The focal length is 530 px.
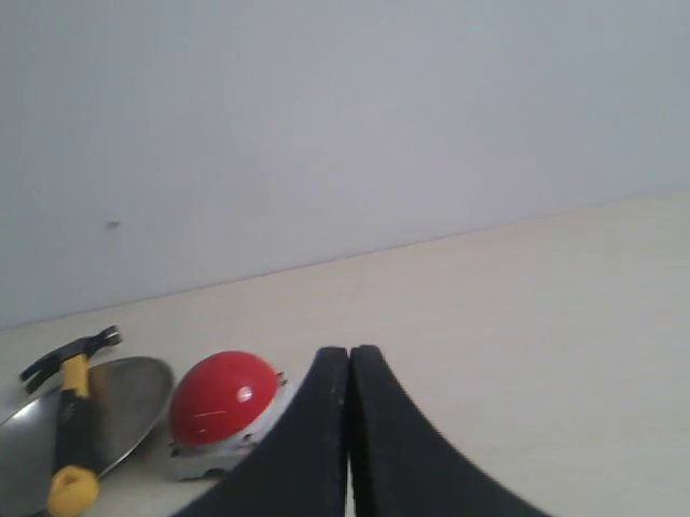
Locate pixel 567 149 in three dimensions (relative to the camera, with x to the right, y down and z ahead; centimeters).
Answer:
(25.6, -10.2, 61.1)

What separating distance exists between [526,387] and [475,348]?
0.216 feet

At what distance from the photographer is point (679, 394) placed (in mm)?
371

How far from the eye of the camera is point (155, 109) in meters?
0.643

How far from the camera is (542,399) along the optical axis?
15.83 inches

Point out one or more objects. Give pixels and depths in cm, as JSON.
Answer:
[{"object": "button", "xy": [220, 396], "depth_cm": 41.0}]

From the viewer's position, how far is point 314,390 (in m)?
0.094

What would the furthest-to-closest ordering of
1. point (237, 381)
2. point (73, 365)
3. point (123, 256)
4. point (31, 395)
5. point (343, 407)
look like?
point (123, 256) > point (31, 395) > point (73, 365) > point (237, 381) > point (343, 407)

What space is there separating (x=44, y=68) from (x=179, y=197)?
21.3 centimetres

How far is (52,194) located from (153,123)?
189mm

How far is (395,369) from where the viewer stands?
1.571 feet

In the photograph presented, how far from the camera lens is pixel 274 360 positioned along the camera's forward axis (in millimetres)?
545

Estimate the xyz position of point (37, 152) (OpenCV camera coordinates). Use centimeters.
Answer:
(-39.4, -11.1, 69.0)

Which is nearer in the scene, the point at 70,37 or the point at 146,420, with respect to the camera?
the point at 146,420

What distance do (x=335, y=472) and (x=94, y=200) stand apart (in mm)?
728

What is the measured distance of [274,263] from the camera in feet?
2.383

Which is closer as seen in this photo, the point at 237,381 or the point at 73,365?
the point at 237,381

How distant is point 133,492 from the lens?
433 mm
